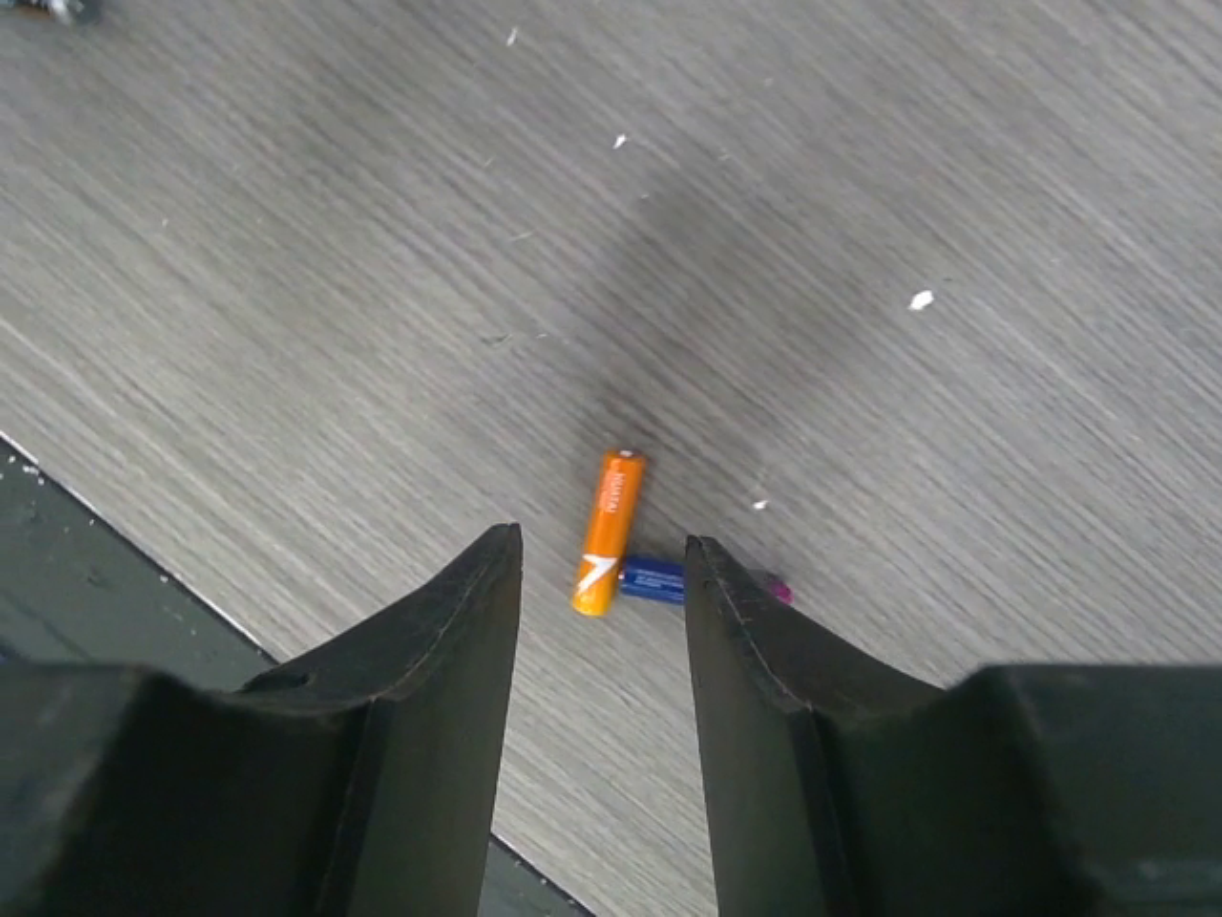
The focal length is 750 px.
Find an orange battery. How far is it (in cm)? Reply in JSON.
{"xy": [621, 478], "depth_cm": 18.5}
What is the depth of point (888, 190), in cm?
17.1
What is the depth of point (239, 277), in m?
0.194
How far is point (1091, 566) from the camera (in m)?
0.183
